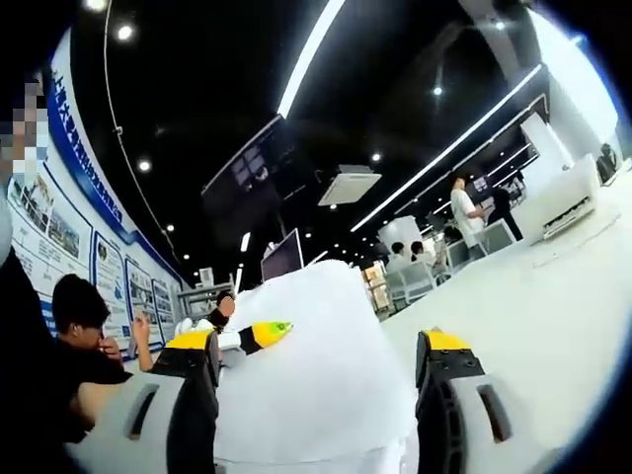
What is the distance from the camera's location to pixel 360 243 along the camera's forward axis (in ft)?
18.213

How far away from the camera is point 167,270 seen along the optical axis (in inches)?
141.36

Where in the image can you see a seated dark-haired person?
[78,337]

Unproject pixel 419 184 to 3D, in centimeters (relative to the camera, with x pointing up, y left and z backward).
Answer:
(141.7, -259.3, -468.0)

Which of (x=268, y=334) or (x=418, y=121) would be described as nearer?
(x=268, y=334)

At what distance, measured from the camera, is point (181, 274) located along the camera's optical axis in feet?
15.433

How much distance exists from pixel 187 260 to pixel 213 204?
450.9 centimetres

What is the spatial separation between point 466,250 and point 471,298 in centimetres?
225.0

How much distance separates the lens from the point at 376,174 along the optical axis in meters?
3.303

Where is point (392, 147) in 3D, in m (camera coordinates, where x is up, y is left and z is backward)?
(1.621, -1.329, -3.219)

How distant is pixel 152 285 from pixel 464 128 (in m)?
6.309

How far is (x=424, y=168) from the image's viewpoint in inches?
149.38

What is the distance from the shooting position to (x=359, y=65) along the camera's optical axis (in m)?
1.680

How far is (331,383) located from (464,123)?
455.9cm

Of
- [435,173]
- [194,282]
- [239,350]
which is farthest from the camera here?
[194,282]

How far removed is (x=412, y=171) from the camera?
4054 millimetres

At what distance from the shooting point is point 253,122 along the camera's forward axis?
2.102 m
